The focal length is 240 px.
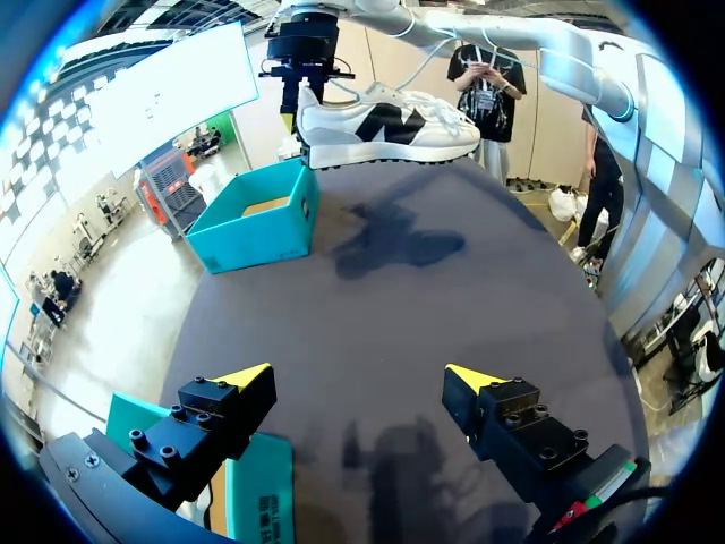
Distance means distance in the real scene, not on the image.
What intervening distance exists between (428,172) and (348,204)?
34.7 centimetres

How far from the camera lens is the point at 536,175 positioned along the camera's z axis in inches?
78.42

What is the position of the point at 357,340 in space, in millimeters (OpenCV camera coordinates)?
(-5, 104, 388)

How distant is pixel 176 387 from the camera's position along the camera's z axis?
1.147ft

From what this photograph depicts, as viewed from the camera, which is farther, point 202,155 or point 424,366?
point 202,155

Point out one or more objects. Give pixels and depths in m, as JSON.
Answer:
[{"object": "shoe", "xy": [386, 126], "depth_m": 0.269}]

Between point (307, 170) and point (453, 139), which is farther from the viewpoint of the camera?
point (307, 170)

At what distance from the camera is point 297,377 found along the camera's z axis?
0.354 metres

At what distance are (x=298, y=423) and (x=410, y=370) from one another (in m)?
0.188

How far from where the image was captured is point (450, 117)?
269 millimetres

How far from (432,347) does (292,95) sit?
0.433m

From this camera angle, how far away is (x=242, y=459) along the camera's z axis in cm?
16.6

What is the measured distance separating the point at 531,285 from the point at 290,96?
54.2cm

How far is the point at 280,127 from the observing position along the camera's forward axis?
210.0 cm

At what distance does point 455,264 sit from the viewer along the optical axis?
1.542 feet

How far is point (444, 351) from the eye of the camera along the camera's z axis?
0.348 meters

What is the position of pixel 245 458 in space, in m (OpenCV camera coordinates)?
(-0.117, 0.184, 0.171)

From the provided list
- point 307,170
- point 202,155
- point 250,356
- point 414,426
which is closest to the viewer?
point 414,426
